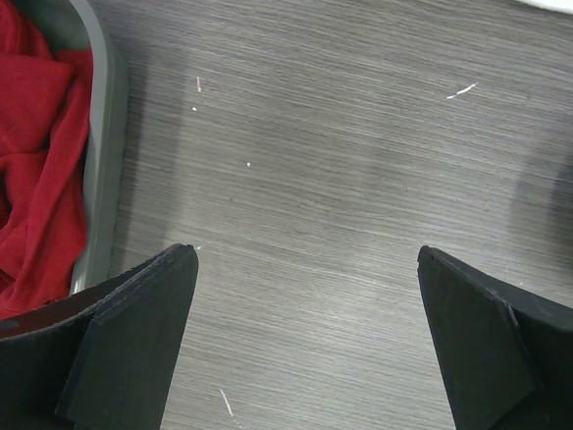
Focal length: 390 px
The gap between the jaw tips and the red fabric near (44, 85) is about 0.202 m.
